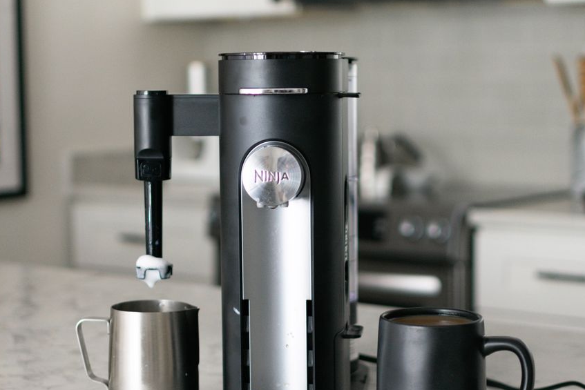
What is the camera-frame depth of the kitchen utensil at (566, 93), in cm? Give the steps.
Edge pixels: (556, 55), (580, 122)
Real span across the line of sight ~ 21.9 cm
Apparent span = sqrt((580 - 556)**2 + (122 - 55)**2) = 71 px
Focal length ~ 1010 px
Distance from the camera = focal length * real span / apparent span = 1010 * 21.9 / 71 = 311.5 cm
